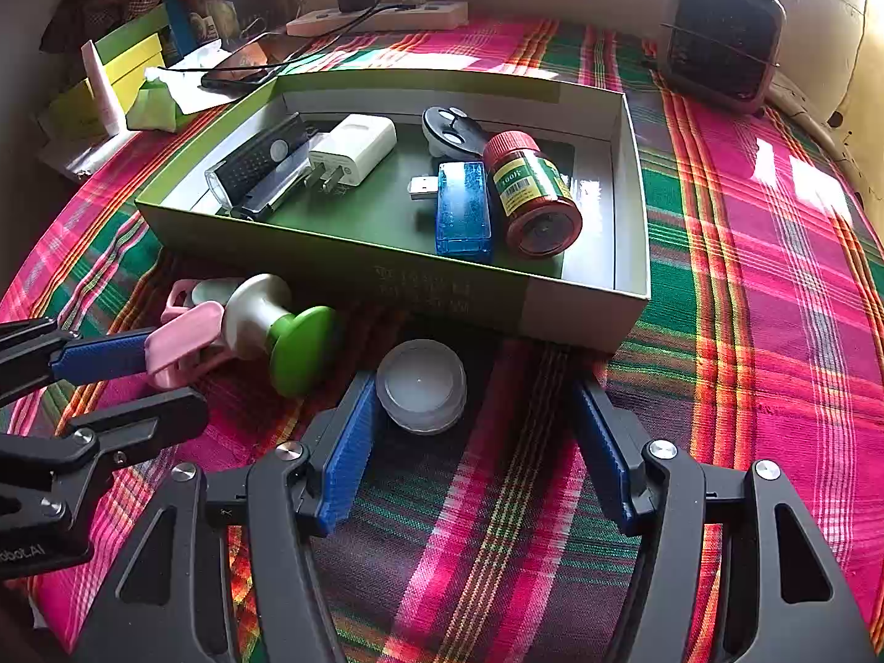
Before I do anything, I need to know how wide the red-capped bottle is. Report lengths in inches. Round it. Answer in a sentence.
For the red-capped bottle, the width is 1 inch.
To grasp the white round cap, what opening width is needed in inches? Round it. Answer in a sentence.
The white round cap is approximately 1 inch in width.
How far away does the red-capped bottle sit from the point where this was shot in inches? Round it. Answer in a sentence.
The range from the camera to the red-capped bottle is 5 inches.
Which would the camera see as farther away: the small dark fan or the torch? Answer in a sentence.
Of the small dark fan and the torch, the one farther from the camera is the small dark fan.
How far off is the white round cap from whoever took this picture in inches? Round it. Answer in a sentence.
The white round cap is at a depth of 4 inches.
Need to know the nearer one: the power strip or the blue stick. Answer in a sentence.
Of the blue stick and the power strip, the one nearer the lens is the blue stick.
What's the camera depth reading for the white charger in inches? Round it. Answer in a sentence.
The distance between the camera and the white charger comes out to 7 inches.
